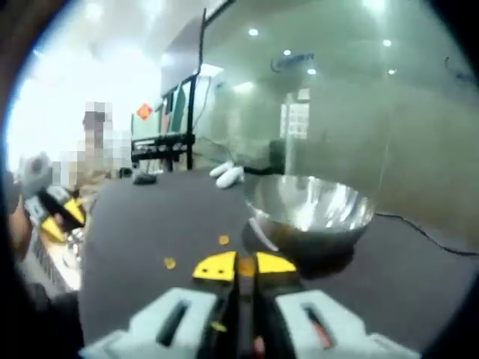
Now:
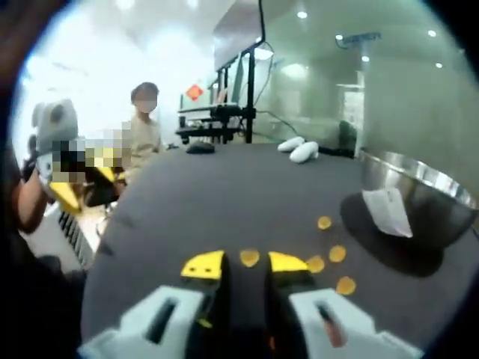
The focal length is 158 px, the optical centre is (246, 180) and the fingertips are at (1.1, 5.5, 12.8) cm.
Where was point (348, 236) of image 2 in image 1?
[243, 250]
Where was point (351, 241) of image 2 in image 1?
[243, 253]
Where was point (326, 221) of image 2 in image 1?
[226, 238]
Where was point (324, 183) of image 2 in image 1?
[238, 206]
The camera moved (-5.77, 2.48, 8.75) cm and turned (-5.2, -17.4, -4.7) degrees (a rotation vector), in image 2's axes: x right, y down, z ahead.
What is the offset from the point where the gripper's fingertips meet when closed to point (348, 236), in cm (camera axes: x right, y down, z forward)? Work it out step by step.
In image 1: (243, 250)
Lens distortion: too large to triangulate
Estimated depth ≈ 14.0 cm
Right of the camera ≈ 11.3 cm
Down from the camera ≈ 6.2 cm
Offset = (right, down, depth) − fingertips = (11.3, 6.2, 14.0) − (1.1, 5.5, 12.8) = (10.2, 0.7, 1.2) cm
Between the fingers? no
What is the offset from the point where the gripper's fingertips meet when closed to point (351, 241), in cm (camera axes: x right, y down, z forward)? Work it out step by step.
In image 1: (243, 253)
Lens distortion: too large to triangulate
Estimated depth ≈ 13.3 cm
Right of the camera ≈ 11.3 cm
Down from the camera ≈ 6.5 cm
Offset = (right, down, depth) − fingertips = (11.3, 6.5, 13.3) − (1.1, 5.5, 12.8) = (10.2, 1.0, 0.5) cm
Between the fingers? no
